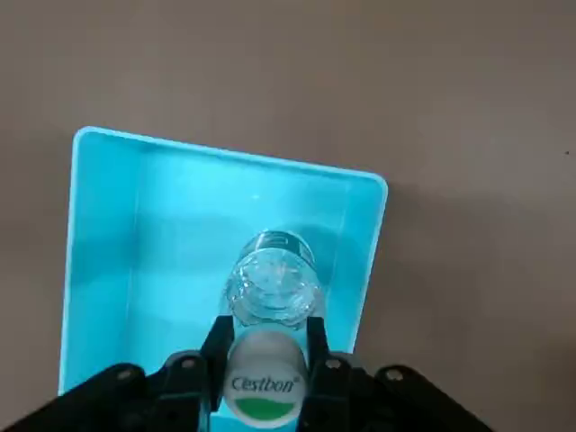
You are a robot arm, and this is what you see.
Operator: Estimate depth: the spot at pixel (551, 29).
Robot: 344 millimetres
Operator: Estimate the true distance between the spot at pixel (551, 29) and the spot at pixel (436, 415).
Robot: 417 millimetres
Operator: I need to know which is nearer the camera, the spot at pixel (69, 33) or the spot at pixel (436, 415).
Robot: The spot at pixel (436, 415)
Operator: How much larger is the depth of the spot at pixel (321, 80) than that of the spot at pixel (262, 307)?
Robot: 174 millimetres
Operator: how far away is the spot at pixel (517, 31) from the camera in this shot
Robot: 344 millimetres
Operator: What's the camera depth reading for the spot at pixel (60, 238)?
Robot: 374 millimetres
